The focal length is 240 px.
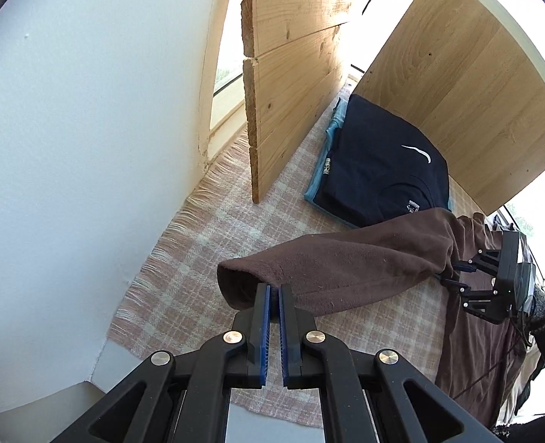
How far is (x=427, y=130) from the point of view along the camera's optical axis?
441 millimetres

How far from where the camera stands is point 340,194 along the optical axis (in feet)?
0.95

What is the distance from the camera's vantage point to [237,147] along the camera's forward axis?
32.2cm

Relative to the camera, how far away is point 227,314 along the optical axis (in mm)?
230

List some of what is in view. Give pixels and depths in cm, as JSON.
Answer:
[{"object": "folded navy shirt", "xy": [385, 171], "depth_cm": 33.3}]

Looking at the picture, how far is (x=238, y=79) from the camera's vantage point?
0.34 metres

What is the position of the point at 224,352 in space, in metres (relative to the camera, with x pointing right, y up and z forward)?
(-0.016, -0.043, 0.069)

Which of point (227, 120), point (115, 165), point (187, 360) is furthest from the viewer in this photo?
point (227, 120)

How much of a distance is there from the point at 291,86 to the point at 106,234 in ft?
0.73

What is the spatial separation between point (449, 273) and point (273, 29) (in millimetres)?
392

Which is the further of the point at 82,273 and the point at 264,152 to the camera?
the point at 264,152

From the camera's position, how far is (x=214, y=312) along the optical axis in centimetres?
22.8

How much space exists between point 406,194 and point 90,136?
0.38 metres

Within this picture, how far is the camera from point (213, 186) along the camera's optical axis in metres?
0.29

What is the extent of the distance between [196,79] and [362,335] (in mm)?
327

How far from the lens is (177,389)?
0.199 ft

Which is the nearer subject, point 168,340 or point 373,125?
point 168,340

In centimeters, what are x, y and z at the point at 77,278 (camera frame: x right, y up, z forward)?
(-14.3, -4.0, 12.6)
